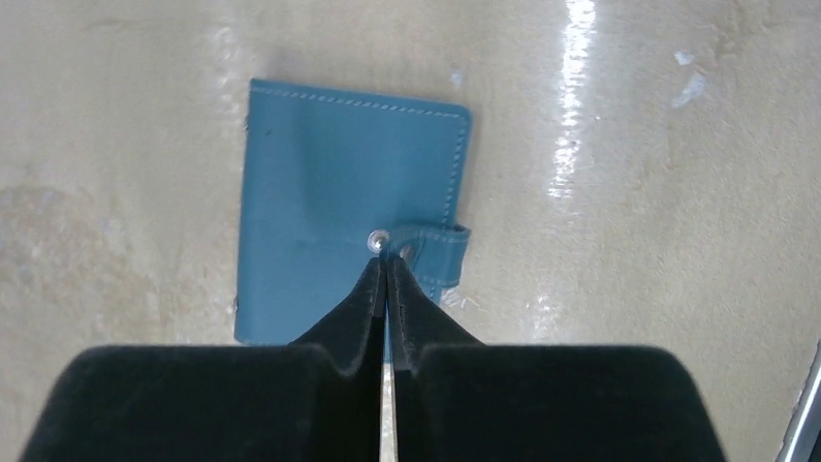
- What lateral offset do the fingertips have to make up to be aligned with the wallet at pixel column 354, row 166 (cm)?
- Best guess: 1.2 cm left.
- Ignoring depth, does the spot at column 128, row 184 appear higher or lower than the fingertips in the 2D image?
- The spot at column 128, row 184 is higher in the 2D image.
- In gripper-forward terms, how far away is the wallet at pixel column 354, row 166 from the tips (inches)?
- Estimated 1.6 in.
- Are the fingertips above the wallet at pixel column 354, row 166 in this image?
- No.
